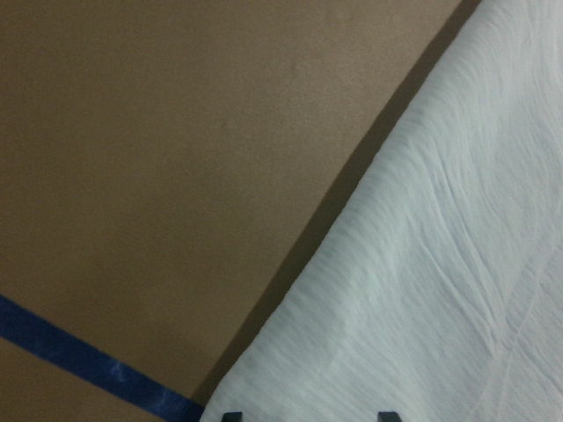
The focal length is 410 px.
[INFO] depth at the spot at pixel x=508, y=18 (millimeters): 236
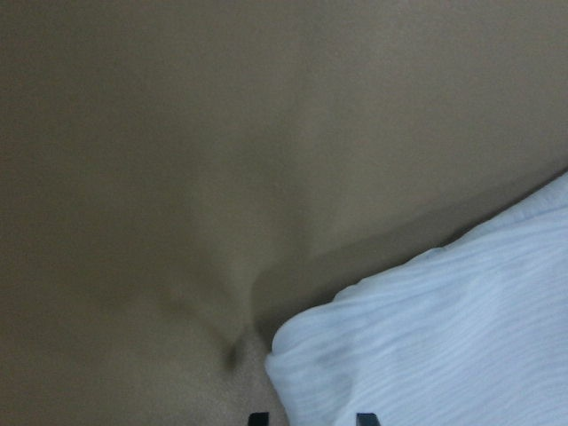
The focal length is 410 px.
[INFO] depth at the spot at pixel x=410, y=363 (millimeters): 177
